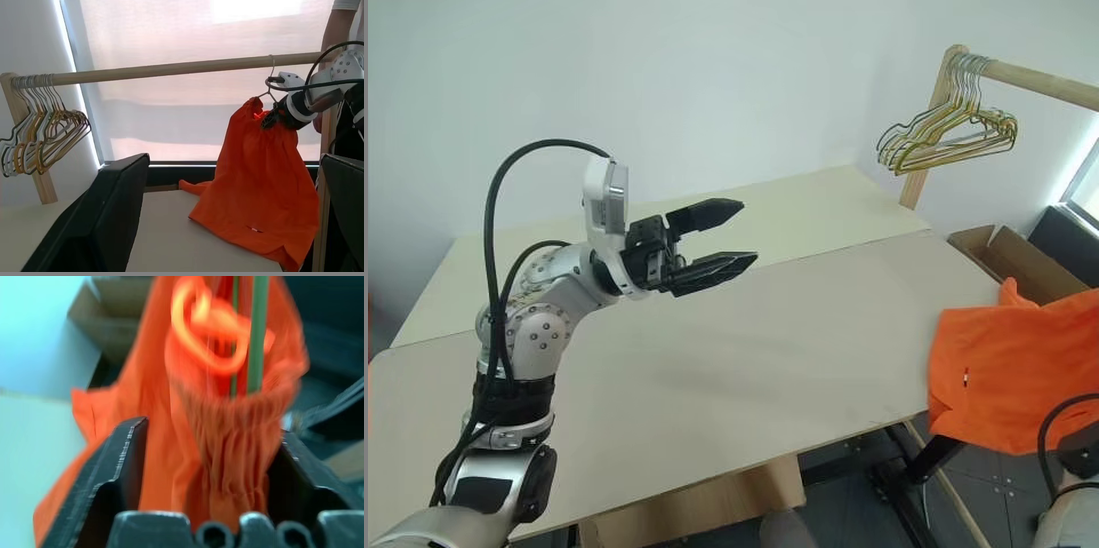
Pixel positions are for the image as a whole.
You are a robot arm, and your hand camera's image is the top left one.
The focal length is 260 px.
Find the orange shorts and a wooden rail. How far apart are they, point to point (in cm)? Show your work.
Orange shorts: pixel (263, 181), depth ≈ 56.8 cm
Wooden rail: pixel (163, 69), depth ≈ 59.6 cm
Offset across the image ≈ 34.1 cm
Depth offset = 59.6 − 56.8 = 2.8 cm
Distance = √(offset across the image² + depth offset²) = √(34.1² + 2.8²) = 34.2 cm
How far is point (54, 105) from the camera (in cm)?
62.9
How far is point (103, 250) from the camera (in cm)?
6.4
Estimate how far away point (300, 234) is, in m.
0.471
